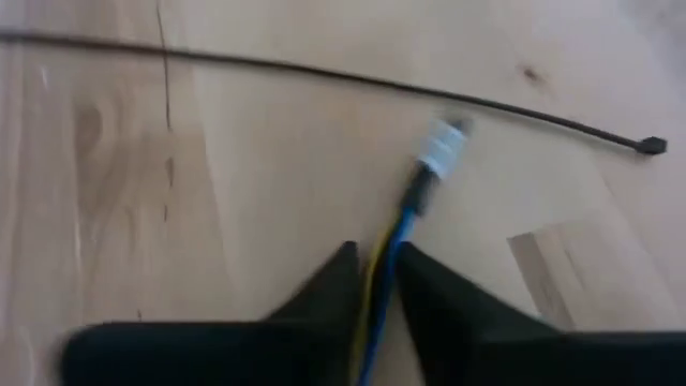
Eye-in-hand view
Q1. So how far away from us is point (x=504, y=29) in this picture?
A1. 10.7 cm

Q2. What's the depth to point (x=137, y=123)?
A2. 9.1 cm

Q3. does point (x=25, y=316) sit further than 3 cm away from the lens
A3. Yes

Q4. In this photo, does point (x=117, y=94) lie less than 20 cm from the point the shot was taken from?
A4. Yes

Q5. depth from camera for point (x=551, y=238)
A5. 8.8 cm

